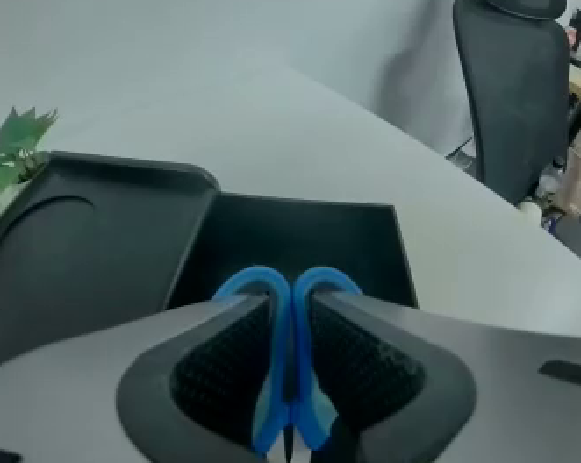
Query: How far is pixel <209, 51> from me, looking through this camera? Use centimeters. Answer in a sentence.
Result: Pixel <209, 51> is at a depth of 32.9 centimeters.
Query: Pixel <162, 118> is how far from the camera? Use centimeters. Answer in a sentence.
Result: The distance from the camera to pixel <162, 118> is 32.6 centimeters.
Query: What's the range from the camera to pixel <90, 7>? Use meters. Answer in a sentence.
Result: Along the camera's viewing axis, pixel <90, 7> is 0.198 meters out.
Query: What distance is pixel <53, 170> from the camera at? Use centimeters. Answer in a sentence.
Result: From the viewpoint of this photo, pixel <53, 170> is 15.5 centimeters away.
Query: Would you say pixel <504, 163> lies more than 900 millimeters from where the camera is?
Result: no
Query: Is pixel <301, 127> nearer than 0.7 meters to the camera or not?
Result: yes
